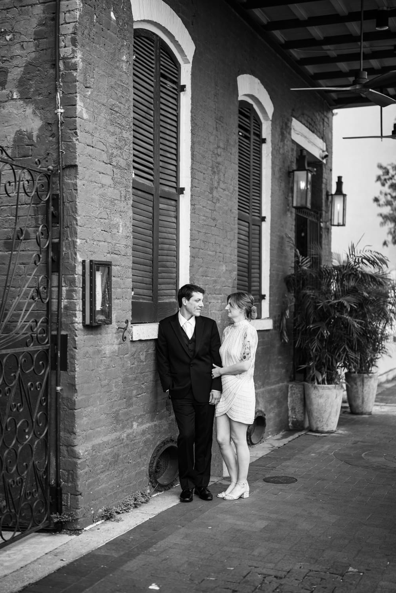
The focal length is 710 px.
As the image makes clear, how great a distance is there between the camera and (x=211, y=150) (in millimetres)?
7832

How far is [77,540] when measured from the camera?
204 inches

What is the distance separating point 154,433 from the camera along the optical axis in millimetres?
6504

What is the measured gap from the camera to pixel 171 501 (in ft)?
20.6

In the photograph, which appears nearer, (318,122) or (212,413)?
(212,413)

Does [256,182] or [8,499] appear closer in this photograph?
[8,499]

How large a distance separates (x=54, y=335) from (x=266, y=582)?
2.33m

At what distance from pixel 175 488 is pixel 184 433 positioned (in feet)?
2.66

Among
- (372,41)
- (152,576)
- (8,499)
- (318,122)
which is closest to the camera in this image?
(152,576)

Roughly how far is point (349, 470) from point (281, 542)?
8.70ft

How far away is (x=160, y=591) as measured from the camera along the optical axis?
4.29 m

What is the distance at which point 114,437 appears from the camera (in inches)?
229

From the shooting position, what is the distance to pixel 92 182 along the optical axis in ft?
18.3

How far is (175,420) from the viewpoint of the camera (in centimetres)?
685

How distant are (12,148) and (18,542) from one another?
2994 millimetres

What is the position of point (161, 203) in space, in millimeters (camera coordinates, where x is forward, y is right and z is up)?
(6914, -358, 913)

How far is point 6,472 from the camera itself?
5277mm

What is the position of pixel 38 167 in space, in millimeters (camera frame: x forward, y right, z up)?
(5297, -1198, 969)

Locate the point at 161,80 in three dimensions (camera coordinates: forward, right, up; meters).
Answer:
(6.91, -0.35, 2.12)

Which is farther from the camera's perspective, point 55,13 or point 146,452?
point 146,452

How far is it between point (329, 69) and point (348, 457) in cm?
619

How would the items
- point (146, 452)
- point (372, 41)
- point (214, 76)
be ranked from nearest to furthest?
point (146, 452) → point (214, 76) → point (372, 41)

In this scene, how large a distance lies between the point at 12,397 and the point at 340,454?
474 cm
